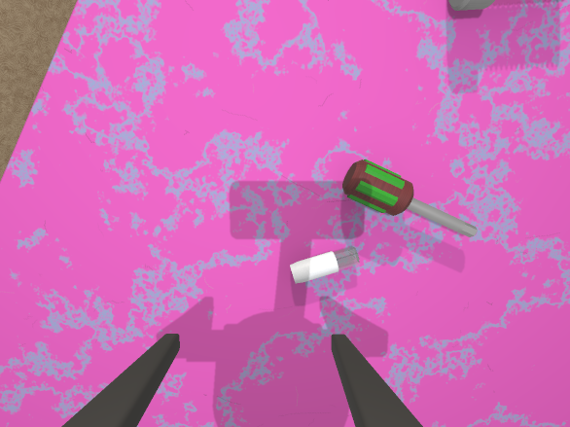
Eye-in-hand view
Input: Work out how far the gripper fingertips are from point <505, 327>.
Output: Around 20.8 cm, I'd say.
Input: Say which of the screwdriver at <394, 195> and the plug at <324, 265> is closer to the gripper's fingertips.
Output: The answer is the plug.
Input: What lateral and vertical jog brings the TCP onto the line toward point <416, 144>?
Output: 10.3 cm right and 9.4 cm up should do it.
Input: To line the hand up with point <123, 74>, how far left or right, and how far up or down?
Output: Jog 8.9 cm left and 13.7 cm up.
